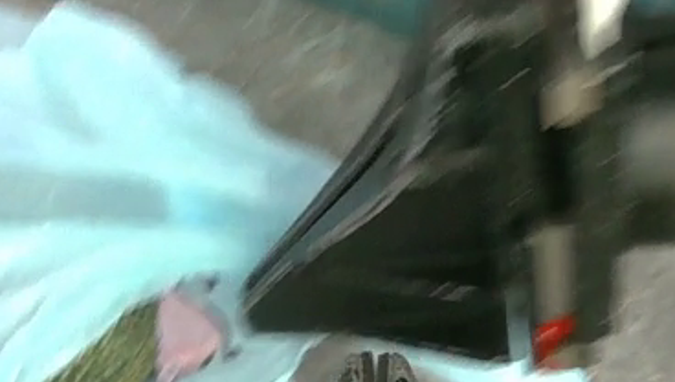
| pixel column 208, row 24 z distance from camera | 0.435 meters |
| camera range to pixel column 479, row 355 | 0.212 meters |
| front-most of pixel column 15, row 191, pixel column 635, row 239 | pixel column 635, row 239 |
